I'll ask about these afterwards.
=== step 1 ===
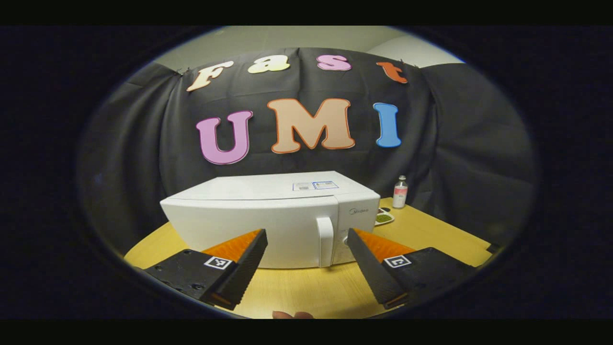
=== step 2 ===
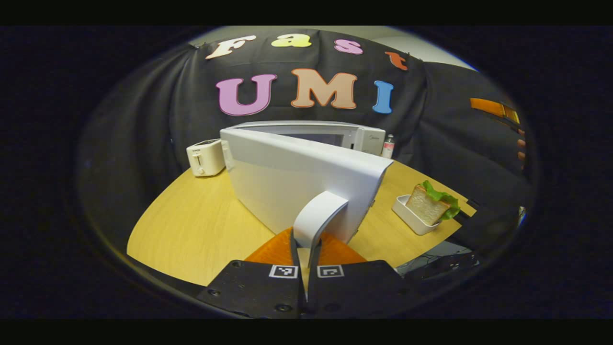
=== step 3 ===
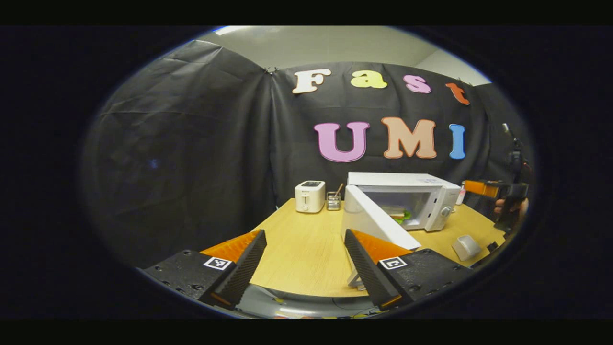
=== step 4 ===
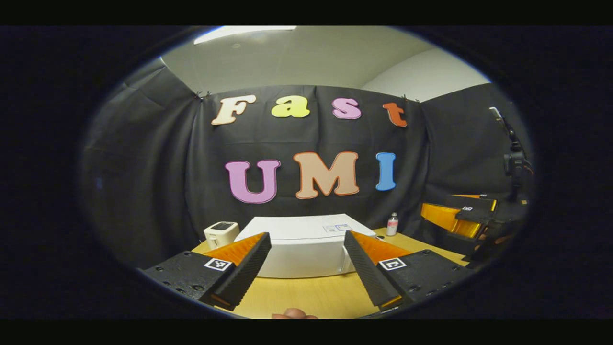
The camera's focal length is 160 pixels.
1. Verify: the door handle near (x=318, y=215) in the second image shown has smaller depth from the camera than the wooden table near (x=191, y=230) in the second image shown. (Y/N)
Y.
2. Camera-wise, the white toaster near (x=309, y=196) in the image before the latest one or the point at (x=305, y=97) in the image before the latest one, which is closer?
The white toaster near (x=309, y=196) in the image before the latest one.
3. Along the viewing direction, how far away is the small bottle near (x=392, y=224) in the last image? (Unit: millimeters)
671 millimetres.
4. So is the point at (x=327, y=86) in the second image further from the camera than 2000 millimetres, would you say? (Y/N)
N.
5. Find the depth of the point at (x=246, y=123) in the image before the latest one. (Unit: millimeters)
776 millimetres.
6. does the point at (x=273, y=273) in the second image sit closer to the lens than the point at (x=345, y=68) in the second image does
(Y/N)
Y.
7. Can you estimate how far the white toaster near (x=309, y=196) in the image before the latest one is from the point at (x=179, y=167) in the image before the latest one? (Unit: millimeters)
602 millimetres.
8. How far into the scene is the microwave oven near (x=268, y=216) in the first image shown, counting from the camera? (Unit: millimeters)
213 millimetres.
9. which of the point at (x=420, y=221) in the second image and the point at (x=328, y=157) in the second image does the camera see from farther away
The point at (x=420, y=221) in the second image.
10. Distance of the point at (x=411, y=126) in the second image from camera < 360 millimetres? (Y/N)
N.
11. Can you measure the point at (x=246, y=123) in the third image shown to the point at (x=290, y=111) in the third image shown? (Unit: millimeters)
289 millimetres.
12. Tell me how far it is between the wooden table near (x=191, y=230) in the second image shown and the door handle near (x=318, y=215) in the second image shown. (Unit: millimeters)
329 millimetres.
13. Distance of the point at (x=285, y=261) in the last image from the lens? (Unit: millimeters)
370 millimetres.
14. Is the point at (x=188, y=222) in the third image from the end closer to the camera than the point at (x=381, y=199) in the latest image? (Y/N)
Y.
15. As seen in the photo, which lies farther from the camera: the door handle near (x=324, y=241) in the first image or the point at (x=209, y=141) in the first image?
The point at (x=209, y=141) in the first image.
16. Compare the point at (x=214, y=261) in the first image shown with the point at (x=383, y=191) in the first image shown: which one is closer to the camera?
The point at (x=214, y=261) in the first image shown.
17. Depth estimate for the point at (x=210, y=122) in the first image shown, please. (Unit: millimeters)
577 millimetres.
